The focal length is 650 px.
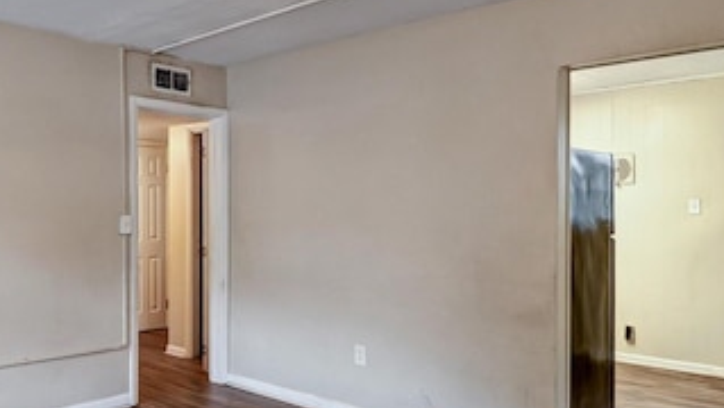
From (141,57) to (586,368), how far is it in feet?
10.9

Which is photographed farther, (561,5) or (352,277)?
(352,277)

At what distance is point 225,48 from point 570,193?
2347mm

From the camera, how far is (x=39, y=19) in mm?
3487

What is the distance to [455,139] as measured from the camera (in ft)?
12.6

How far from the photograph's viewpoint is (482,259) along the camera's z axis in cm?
376

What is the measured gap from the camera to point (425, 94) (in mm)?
3960

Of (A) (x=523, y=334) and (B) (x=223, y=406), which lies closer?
(A) (x=523, y=334)

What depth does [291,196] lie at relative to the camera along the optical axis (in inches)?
180

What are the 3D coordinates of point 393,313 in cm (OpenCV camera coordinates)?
(16, 67, 409)

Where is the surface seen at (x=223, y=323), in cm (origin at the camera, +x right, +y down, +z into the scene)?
(-108, 92, 492)

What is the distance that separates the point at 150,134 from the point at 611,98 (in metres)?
4.45

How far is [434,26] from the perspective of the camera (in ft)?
12.8

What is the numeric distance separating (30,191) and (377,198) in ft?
7.04

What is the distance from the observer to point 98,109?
405cm

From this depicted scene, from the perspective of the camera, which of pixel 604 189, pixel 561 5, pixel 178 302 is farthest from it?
pixel 178 302

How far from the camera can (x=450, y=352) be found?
3.87 m

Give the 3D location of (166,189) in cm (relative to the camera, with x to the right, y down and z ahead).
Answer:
(-209, -16, 669)

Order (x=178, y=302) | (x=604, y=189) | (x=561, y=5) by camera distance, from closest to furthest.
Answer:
(x=561, y=5) < (x=604, y=189) < (x=178, y=302)

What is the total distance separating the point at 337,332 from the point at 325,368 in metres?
0.27

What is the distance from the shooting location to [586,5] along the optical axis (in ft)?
11.3

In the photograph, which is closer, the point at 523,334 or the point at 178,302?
the point at 523,334

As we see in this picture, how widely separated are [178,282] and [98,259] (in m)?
1.78
